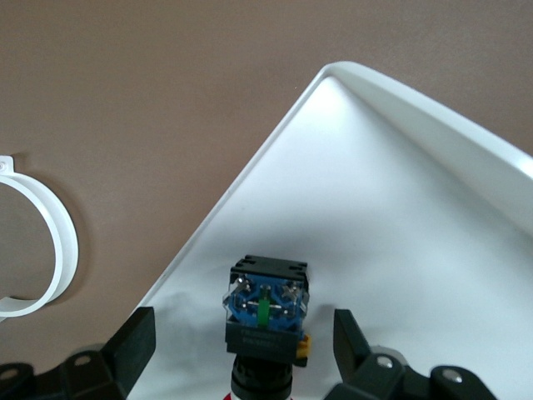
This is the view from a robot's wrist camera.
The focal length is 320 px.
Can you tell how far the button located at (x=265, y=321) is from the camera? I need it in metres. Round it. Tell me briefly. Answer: Maybe 0.14 meters.
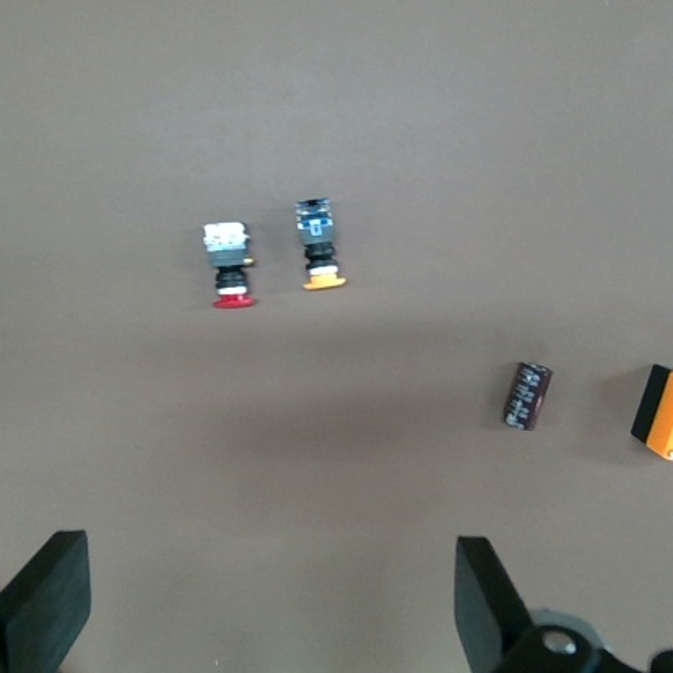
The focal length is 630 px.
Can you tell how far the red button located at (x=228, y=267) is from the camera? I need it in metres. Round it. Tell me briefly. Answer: Maybe 0.58 meters.
